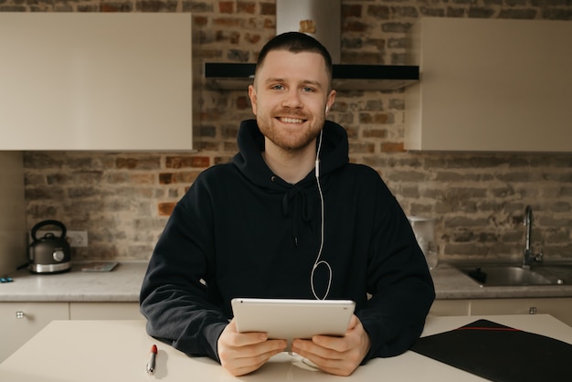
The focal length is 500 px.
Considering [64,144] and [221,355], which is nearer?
[221,355]

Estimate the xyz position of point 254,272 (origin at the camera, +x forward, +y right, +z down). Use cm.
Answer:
(150, -9, 25)

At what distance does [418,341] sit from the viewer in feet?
4.09

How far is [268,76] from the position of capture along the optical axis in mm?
1502

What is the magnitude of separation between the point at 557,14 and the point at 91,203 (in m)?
2.92

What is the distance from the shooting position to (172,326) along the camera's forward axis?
1197 mm

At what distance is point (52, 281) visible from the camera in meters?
2.48

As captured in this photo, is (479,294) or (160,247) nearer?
(160,247)

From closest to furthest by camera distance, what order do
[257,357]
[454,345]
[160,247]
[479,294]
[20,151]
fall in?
[257,357], [454,345], [160,247], [479,294], [20,151]

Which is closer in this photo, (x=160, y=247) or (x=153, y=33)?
(x=160, y=247)

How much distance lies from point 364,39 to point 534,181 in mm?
1320

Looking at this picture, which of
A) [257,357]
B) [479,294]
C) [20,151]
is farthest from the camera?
[20,151]

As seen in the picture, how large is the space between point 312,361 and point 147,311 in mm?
495

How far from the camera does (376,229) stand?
1546 millimetres

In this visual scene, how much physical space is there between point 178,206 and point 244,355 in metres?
0.65

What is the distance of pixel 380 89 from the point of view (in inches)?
111

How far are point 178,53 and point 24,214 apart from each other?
1.33m

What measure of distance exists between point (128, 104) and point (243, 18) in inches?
33.8

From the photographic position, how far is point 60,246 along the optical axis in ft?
8.67

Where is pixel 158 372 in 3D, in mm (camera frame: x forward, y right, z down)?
(1063, -272, 387)

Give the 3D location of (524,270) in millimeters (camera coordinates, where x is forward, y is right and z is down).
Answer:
(2828, 1355, 448)

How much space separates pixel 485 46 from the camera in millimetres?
2514

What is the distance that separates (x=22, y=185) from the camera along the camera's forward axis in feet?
9.36
